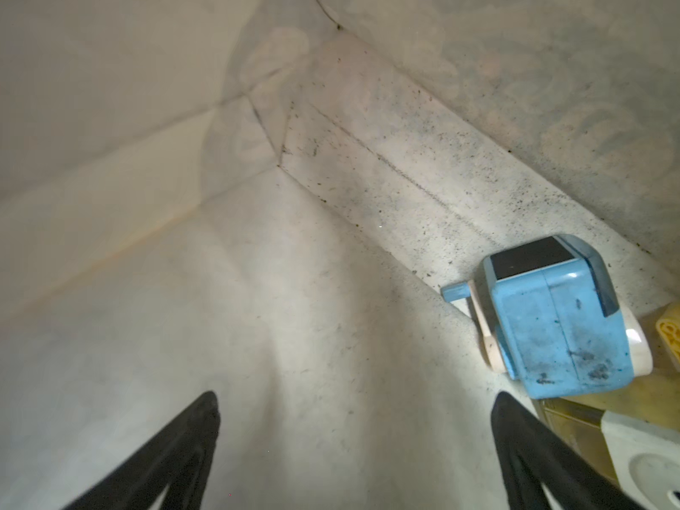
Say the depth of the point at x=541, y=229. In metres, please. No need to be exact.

It's roughly 0.18m from the lens.

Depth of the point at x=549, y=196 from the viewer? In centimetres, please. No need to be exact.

It's about 17cm away.

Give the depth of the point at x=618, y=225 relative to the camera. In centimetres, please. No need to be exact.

It's about 16cm away.

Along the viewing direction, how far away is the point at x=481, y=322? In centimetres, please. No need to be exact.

Depth: 21cm.

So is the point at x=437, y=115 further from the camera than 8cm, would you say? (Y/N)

Y

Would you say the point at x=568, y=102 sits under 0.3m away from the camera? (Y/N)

Y

